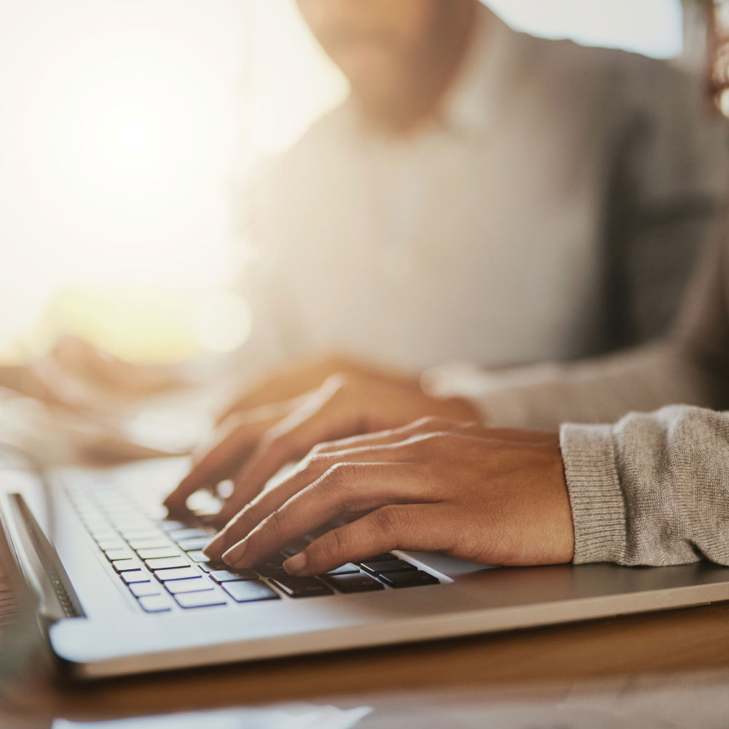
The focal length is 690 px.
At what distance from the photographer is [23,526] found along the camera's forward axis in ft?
1.49

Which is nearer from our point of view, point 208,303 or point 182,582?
point 182,582

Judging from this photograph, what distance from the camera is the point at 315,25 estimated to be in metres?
1.46

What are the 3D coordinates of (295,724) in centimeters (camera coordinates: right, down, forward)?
(-2, 12, 24)

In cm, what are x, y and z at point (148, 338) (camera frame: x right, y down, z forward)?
(-47, -6, 150)

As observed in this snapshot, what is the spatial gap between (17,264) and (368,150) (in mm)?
781

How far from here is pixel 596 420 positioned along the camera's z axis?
2.47 feet

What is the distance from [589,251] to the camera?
1.39m

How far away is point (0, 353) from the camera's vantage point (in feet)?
4.49

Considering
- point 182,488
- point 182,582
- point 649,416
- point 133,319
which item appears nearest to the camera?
point 182,582

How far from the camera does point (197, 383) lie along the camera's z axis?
1.43 m

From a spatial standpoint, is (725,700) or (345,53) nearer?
(725,700)

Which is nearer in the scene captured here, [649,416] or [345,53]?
[649,416]

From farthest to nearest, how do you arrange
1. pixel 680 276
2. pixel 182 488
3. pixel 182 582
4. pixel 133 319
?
pixel 133 319 → pixel 680 276 → pixel 182 488 → pixel 182 582

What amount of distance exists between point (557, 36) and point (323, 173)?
568 mm

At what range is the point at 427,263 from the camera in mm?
1508

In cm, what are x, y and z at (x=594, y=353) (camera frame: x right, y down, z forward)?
(48, -2, 143)

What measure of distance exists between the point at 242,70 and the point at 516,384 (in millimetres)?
1073

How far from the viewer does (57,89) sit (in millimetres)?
1395

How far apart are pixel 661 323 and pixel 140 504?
1.04 metres

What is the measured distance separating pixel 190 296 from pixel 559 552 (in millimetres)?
1261

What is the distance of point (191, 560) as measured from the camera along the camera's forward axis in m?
0.38

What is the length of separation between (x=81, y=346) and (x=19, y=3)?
0.72 m
